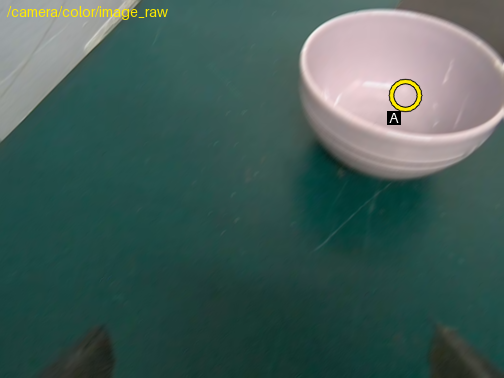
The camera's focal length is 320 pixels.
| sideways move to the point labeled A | 95 mm right |
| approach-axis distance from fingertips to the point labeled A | 164 mm |
